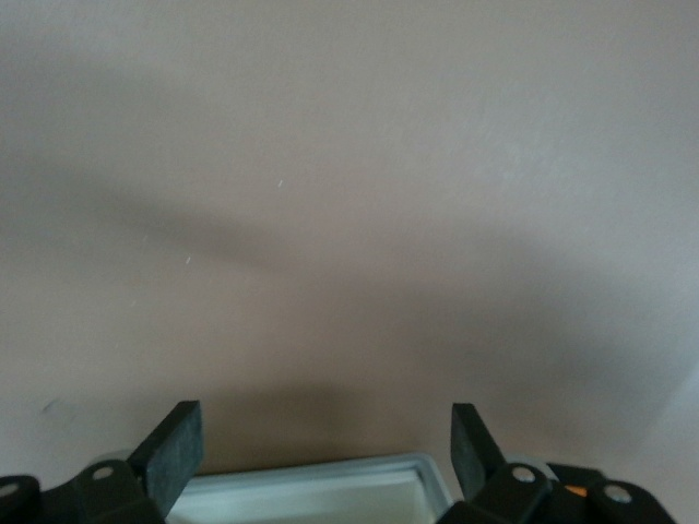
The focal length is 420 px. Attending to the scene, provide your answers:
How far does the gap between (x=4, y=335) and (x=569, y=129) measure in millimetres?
484

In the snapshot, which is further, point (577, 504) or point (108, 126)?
point (108, 126)

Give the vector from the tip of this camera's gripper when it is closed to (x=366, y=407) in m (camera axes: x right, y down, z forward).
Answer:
(0.023, 0.072, 0.238)

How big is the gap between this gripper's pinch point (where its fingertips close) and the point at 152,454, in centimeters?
6.7

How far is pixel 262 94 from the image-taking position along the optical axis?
0.994 ft

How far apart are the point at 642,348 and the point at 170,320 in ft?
1.464

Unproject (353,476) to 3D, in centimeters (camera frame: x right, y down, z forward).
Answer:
(0.0, 20.3, 40.6)

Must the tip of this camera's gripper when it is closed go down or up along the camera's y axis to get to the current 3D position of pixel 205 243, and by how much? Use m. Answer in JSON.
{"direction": "up", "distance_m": 0.080}

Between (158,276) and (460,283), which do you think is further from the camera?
(460,283)

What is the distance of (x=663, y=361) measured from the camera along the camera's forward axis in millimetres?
425

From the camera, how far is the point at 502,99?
0.324 m

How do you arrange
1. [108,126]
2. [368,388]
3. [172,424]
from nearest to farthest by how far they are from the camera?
[172,424] → [108,126] → [368,388]

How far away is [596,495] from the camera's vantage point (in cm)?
9.7

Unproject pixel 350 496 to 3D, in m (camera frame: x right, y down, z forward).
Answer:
(-0.003, 0.222, 0.406)

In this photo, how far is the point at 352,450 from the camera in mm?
417

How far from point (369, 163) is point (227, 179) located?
0.109m

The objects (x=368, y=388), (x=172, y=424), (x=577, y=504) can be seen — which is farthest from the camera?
(x=368, y=388)

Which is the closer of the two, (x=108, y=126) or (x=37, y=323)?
(x=108, y=126)

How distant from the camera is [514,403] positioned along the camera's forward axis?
0.421 m

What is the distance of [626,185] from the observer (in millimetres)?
359

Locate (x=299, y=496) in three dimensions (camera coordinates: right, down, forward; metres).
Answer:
(-0.050, 0.217, 0.397)

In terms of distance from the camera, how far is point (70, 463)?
15.14 inches

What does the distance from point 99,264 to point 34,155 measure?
88 millimetres

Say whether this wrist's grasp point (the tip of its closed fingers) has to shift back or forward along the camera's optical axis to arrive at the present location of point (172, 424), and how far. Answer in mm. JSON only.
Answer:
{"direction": "back", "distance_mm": 35}

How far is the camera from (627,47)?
32.2 cm

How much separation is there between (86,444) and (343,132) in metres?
0.357

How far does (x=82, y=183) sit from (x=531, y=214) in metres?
0.353
